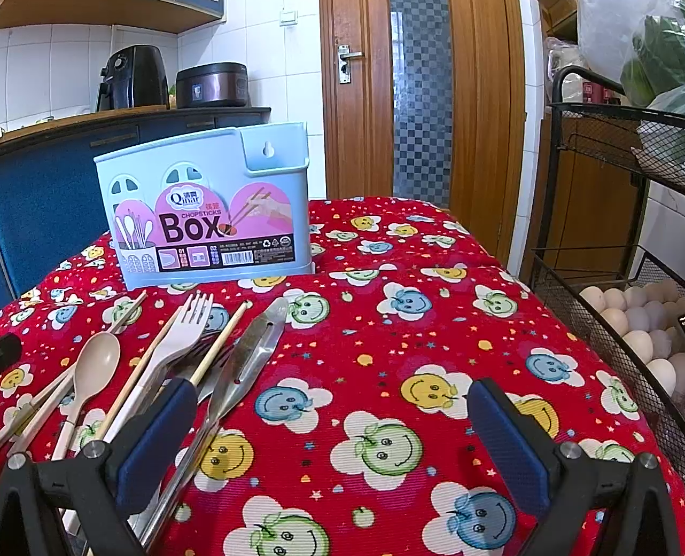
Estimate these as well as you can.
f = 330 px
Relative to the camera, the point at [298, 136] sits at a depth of 27.4 centimetres.
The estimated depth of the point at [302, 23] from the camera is 113.7 centimetres.
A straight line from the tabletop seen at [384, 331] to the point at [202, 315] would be 11.7 centimetres long.
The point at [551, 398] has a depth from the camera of 13.8 centimetres.
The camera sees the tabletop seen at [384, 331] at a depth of 20.7 centimetres.
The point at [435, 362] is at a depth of 17.5 centimetres.
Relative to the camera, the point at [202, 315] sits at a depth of 19.4 centimetres.
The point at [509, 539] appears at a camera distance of 8.2 centimetres.
